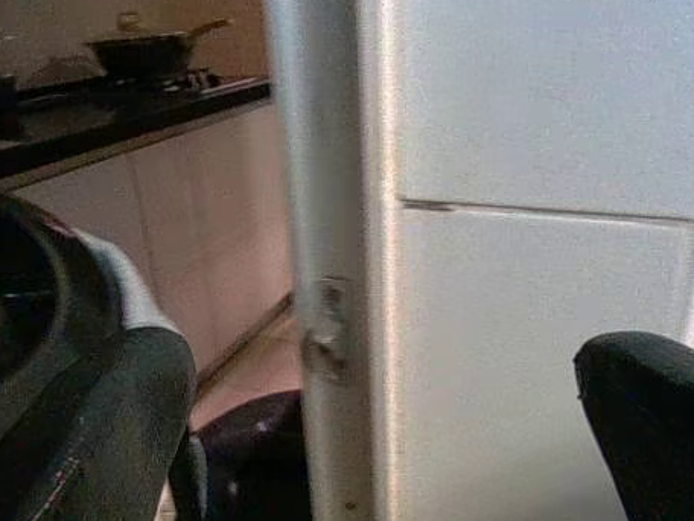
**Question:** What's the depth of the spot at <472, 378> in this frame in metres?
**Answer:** 0.32m

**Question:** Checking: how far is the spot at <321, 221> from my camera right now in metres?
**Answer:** 0.30m

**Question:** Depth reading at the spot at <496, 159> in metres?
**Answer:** 0.27m

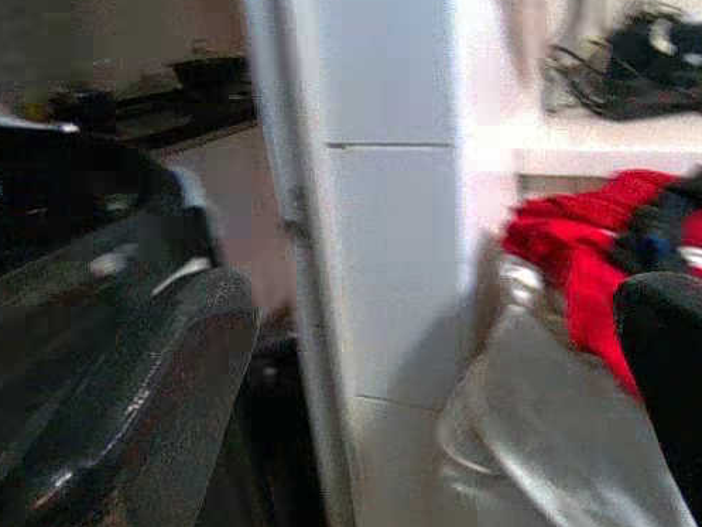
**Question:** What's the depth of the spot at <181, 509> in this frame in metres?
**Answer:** 0.08m

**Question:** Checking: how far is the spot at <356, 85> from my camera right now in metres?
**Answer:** 0.49m

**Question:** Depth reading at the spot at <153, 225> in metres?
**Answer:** 0.44m

